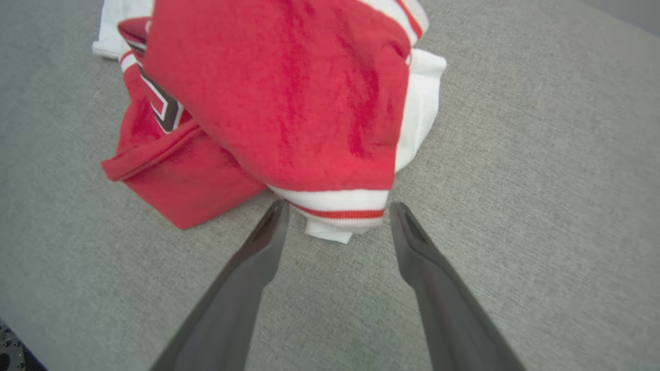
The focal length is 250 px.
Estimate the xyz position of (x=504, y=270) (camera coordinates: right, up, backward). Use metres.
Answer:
(0.095, -0.046, -0.134)

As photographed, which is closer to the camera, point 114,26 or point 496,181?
point 496,181

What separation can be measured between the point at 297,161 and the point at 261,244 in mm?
31

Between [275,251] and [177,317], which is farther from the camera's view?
[177,317]

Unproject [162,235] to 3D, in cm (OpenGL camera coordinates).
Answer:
(-10.0, -3.0, -14.9)

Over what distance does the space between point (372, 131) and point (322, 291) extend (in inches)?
3.60

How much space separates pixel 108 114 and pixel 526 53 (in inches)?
12.17

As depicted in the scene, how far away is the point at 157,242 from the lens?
0.148m

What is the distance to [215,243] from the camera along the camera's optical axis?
0.477 feet

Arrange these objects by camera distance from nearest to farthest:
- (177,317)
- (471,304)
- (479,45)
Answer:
(471,304) < (177,317) < (479,45)

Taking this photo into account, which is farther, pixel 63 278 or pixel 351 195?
pixel 63 278

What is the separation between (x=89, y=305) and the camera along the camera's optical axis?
0.144 m

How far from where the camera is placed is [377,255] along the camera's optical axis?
13.9 centimetres

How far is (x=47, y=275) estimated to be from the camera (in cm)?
15.1

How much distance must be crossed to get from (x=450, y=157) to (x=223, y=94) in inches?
5.17

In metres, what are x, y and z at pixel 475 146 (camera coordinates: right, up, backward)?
(0.091, 0.024, -0.156)

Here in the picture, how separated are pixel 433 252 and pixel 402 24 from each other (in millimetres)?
79

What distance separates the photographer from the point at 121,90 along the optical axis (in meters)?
0.179

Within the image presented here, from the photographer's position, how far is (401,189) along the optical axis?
0.148m

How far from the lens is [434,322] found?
6.5cm

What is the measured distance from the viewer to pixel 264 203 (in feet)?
0.489

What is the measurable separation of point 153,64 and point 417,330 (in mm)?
160

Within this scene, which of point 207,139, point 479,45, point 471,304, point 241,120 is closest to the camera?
point 471,304
